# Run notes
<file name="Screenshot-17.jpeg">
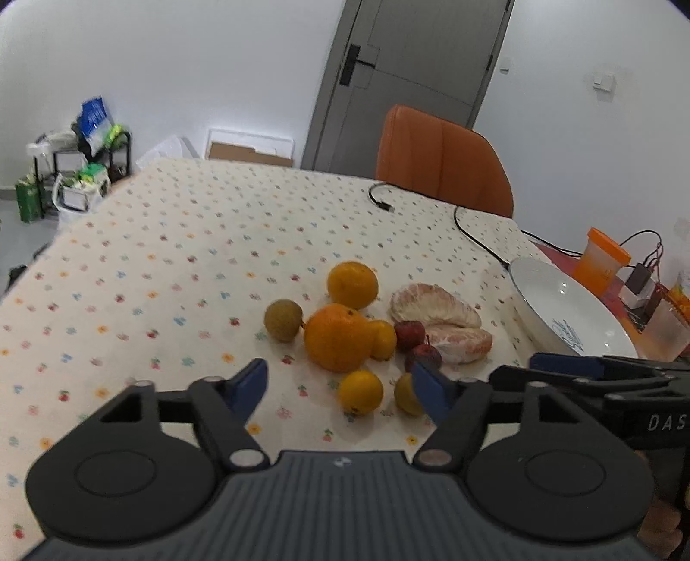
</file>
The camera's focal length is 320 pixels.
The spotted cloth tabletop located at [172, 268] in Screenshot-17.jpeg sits twenty-three centimetres from the camera.
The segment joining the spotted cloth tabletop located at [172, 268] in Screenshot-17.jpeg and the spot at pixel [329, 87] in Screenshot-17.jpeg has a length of one hundred fifty-three centimetres.
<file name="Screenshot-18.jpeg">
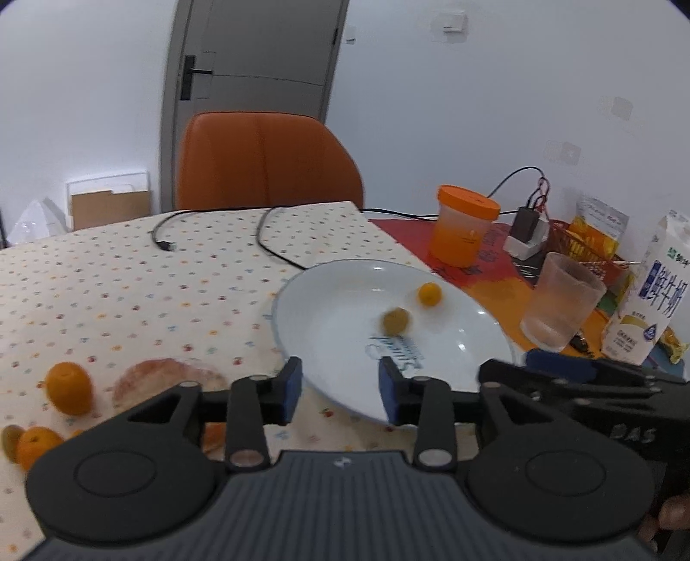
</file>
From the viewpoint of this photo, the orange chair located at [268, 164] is sixty-six centimetres away.
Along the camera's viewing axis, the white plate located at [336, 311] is thirty centimetres out.
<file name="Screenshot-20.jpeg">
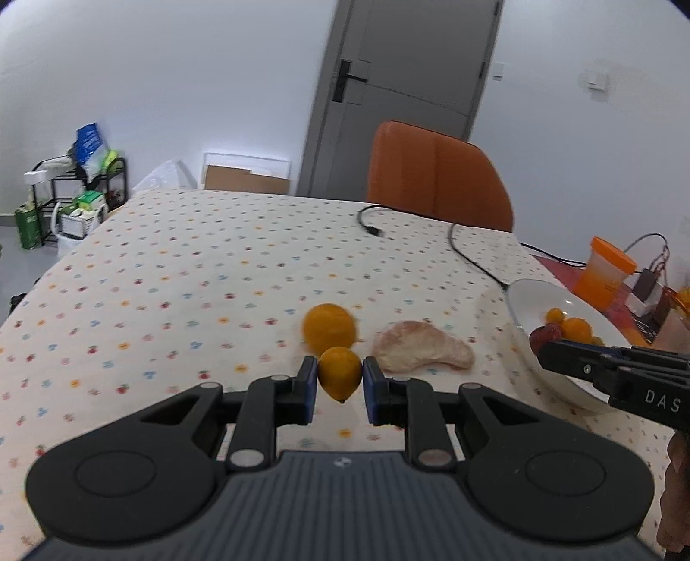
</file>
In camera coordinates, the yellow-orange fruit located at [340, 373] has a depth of thirteen centimetres.
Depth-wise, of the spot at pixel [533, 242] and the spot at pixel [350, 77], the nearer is the spot at pixel [533, 242].
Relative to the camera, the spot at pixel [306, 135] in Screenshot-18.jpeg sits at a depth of seventy centimetres.
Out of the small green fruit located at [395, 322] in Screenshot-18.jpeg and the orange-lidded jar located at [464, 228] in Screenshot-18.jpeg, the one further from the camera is the orange-lidded jar.
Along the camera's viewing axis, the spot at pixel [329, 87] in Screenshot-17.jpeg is one hundred forty centimetres out.
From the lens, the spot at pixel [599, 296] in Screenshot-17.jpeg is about forty-seven centimetres away.
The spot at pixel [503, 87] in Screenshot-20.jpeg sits one hundred twenty-seven centimetres from the camera.
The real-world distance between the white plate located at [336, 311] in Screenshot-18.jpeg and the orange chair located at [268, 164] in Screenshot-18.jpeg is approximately forty-nine centimetres.
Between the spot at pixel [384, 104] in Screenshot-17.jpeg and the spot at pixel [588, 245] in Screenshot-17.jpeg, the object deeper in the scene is the spot at pixel [384, 104] in Screenshot-17.jpeg.
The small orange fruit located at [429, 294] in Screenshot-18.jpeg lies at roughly thirty-two centimetres from the camera.
